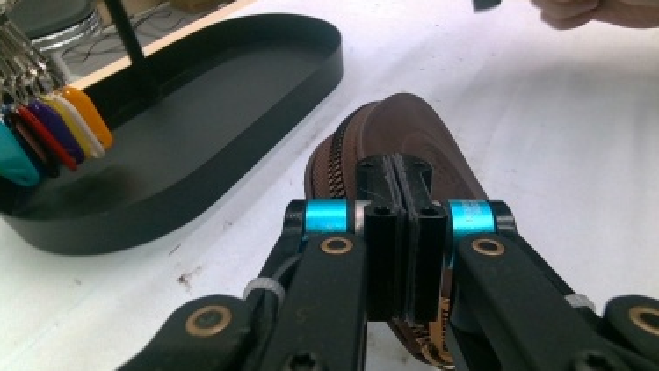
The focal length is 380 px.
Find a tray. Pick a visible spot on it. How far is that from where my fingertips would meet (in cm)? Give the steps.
Where the fingertips would meet: pixel (389, 207), depth ≈ 11.4 cm
Tray: pixel (199, 111), depth ≈ 32.0 cm
Forward = object depth − fingertip depth = 32.0 − 11.4 = 20.6 cm
Right of the fingertips ≈ -14.2 cm
Down from the fingertips ≈ -6.7 cm
Straight-line distance = √(forward² + right² + down²) = √(20.6² + (-14.2)² + (-6.7)²) = 25.9 cm
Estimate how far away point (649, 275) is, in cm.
18.7
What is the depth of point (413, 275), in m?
0.087
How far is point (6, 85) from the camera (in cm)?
20.9
